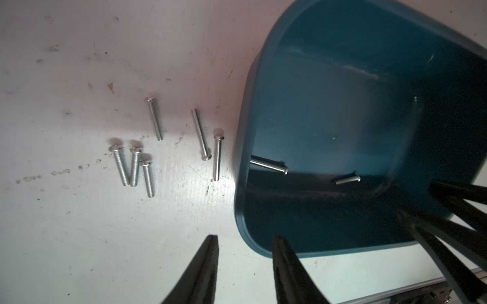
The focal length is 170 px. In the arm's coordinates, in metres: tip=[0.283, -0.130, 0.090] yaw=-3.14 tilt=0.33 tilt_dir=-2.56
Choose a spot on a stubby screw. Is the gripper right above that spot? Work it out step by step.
Stubby screw: at (136, 150)
Going straight down, the gripper lands at: (235, 220)
Gap right in the image ≈ -0.068 m
Gap up in the image ≈ 0.036 m
Image right, in the arm's axes = (cos(yaw), sin(yaw)) = (cos(-3.14), sin(-3.14)) = (-1.000, -0.002)
Image up, in the arm's axes = (-sin(yaw), cos(yaw)) = (0.002, -1.000)
Move = gap right · image right + gap up · image up = -0.068 · (-1.000, -0.002) + 0.036 · (0.002, -1.000) = (0.068, -0.036) m
New position = tip + move = (0.283, -0.130) + (0.068, -0.036) = (0.351, -0.166) m
Distance to move = √(0.068² + (-0.036)²) = 0.077 m
Lined up (within 0.02 m)? 0.077 ≥ 0.02, so no
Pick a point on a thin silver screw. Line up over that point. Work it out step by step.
Thin silver screw: at (207, 155)
Going straight down, the gripper lands at: (235, 220)
Gap right in the image ≈ -0.012 m
Gap up in the image ≈ 0.026 m
Image right, in the arm's axes = (cos(yaw), sin(yaw)) = (cos(-3.14), sin(-3.14)) = (-1.000, -0.002)
Image up, in the arm's axes = (-sin(yaw), cos(yaw)) = (0.002, -1.000)
Move = gap right · image right + gap up · image up = -0.012 · (-1.000, -0.002) + 0.026 · (0.002, -1.000) = (0.012, -0.026) m
New position = tip + move = (0.283, -0.130) + (0.012, -0.026) = (0.295, -0.156) m
Distance to move = √(0.012² + (-0.026)²) = 0.029 m
Already lined up (within 0.02 m)? 0.029 ≥ 0.02, so no
